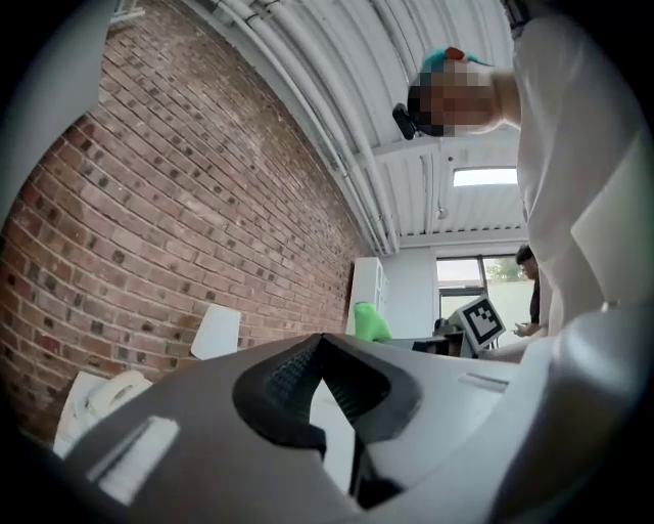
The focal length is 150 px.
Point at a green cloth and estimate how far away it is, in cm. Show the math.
Pixel: (371, 326)
Edge pixels: (355, 322), (385, 320)
Apparent size = √((385 - 355)² + (322 - 320)²) = 30 px
Actual size ≈ 4.9 cm
Distance = focal length · actual size / apparent size = 150 · 4.9 / 30 = 24.5 cm
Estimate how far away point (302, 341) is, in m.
0.10
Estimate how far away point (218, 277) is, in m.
0.57
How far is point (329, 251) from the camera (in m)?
1.41
